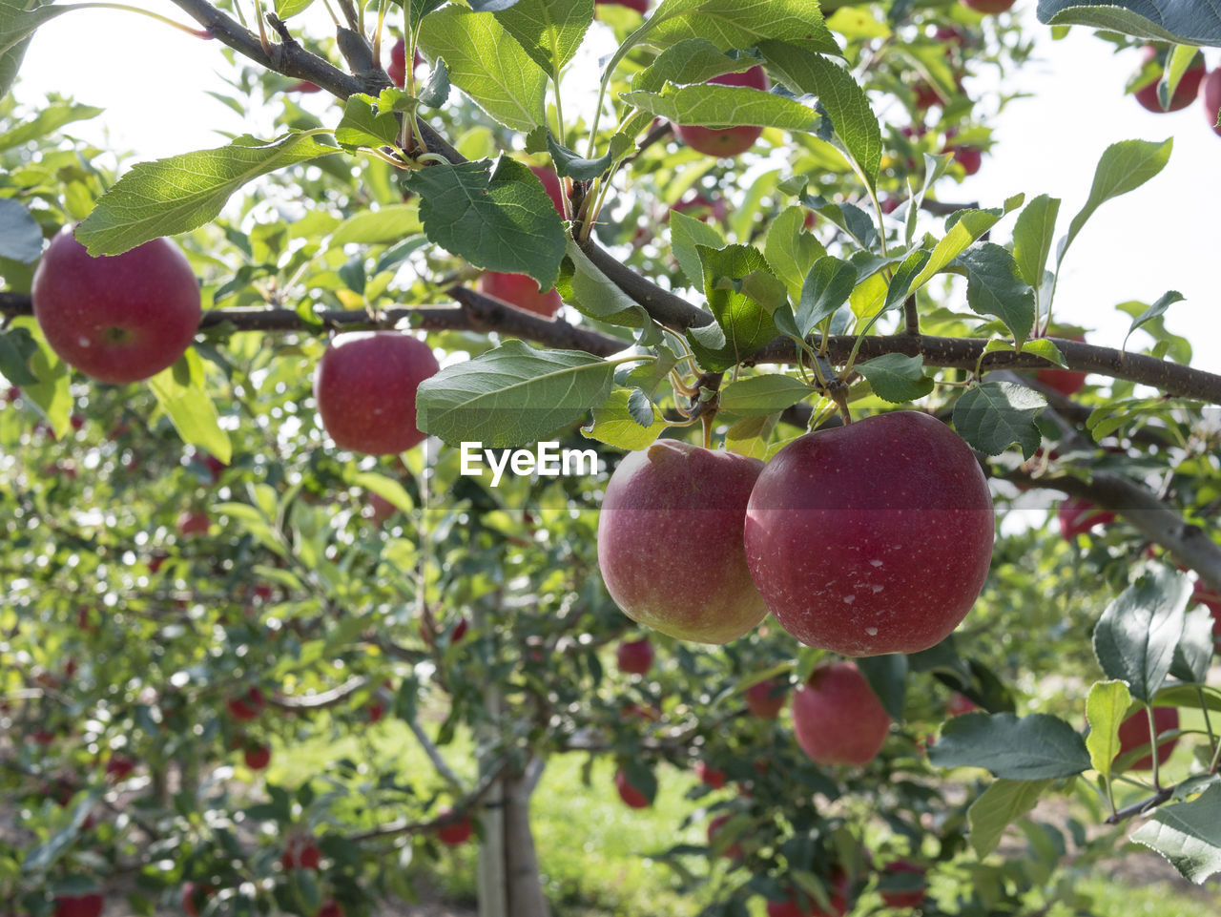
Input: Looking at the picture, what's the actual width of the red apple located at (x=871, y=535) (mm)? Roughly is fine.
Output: Roughly 81 mm.
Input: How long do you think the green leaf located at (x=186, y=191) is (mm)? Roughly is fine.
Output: Roughly 86 mm.
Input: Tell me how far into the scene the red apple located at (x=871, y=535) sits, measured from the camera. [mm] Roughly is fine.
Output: Roughly 397 mm.
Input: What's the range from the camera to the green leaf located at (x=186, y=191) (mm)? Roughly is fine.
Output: Roughly 401 mm.
